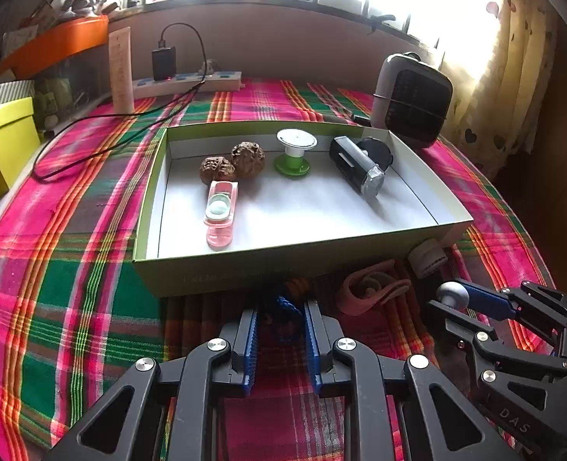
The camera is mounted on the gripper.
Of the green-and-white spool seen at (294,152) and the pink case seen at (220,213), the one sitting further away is the green-and-white spool.
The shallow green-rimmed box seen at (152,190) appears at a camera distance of 13 centimeters.
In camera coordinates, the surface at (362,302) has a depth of 12 centimeters.
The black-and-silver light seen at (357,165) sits 19 centimeters from the camera.
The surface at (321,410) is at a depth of 9 centimeters.
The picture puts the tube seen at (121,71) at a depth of 23 centimeters.
